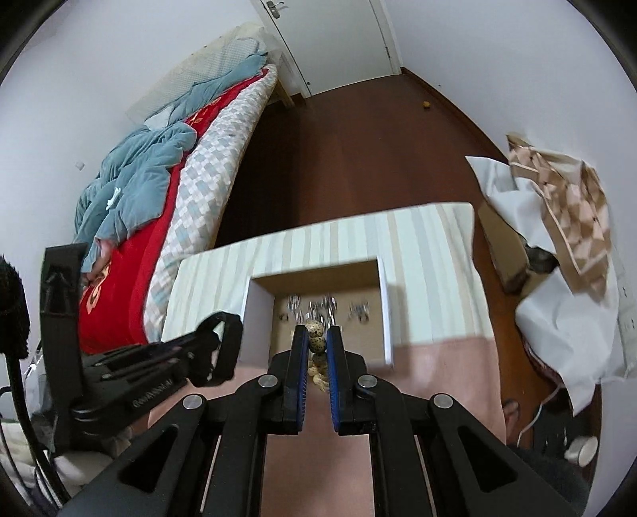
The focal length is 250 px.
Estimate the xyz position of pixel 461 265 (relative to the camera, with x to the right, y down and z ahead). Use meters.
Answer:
(0.206, -0.008, 0.306)

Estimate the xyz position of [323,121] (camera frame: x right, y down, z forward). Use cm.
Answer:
(5.1, -104.8, 149.2)

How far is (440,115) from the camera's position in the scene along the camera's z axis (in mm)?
1141

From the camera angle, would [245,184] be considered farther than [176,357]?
Yes

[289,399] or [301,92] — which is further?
[301,92]

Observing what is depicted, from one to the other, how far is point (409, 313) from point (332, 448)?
0.204m

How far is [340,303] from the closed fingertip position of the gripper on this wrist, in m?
0.217

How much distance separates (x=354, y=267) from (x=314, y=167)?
1108 millimetres

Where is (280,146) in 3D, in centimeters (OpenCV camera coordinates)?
(-24.7, -83.8, 150.3)

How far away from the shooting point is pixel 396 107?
51.77 inches

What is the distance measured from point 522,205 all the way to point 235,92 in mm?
1516

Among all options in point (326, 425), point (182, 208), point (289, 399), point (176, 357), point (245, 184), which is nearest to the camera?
point (289, 399)

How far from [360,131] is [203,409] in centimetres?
153.7

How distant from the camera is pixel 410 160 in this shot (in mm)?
1040

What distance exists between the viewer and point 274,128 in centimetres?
170.8

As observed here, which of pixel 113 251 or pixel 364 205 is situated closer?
pixel 113 251

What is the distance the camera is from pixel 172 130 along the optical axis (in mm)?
771

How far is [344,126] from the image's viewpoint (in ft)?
4.508

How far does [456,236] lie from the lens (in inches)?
13.02

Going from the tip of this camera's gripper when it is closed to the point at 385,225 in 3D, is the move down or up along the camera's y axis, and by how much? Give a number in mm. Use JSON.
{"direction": "up", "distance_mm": 108}

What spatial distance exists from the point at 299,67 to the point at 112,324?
7.331ft

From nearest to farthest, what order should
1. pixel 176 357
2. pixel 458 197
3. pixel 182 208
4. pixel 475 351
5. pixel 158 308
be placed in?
pixel 176 357, pixel 475 351, pixel 158 308, pixel 182 208, pixel 458 197

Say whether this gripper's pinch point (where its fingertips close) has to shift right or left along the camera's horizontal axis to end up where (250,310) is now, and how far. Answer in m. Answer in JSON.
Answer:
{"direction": "left", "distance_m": 0.090}

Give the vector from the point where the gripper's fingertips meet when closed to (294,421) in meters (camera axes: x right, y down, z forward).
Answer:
(-0.008, 0.009, -0.065)

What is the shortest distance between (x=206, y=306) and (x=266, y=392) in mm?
414

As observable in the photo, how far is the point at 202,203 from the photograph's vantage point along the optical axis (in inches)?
24.53

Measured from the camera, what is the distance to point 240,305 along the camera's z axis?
399 mm
